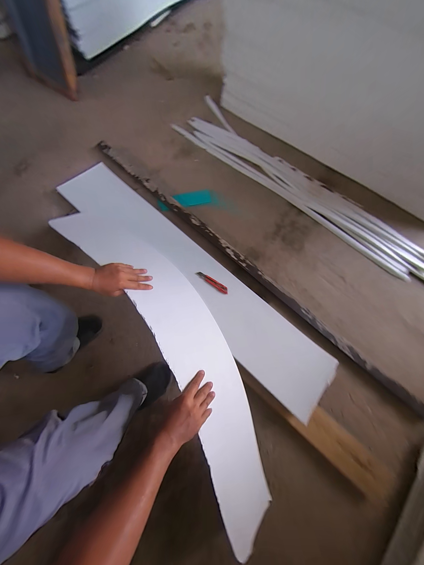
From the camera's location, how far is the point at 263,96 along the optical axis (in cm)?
101.1

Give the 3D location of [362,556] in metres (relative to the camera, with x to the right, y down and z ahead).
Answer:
(0.522, 0.953, 0.655)

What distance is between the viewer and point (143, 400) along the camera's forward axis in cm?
72.7

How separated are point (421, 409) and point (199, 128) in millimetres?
1718

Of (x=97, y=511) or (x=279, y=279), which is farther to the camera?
(x=279, y=279)

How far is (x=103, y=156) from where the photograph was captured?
1016 mm

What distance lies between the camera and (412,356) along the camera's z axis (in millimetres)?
805

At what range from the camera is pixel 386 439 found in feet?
2.360

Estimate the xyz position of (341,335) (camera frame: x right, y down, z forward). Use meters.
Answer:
(0.564, 0.232, 0.821)

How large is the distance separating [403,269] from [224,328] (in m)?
0.913

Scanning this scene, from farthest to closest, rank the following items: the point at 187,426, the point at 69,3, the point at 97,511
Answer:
the point at 69,3, the point at 187,426, the point at 97,511

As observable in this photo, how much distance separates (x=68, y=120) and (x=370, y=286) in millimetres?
1866

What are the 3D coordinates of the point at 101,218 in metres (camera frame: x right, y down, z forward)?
(-0.552, -0.320, 0.940)

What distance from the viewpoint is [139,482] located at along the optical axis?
34.3cm

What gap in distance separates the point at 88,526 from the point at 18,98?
1832 mm

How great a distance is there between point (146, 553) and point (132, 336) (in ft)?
2.463

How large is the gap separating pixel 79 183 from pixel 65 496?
1.239m

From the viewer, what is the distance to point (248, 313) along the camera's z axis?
0.960 m

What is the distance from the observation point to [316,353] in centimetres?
82.3

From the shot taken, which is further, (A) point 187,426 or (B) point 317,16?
(B) point 317,16

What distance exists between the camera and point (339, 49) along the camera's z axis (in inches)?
33.71

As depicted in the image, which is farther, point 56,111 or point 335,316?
point 56,111

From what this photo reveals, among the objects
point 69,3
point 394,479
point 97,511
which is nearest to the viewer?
point 97,511
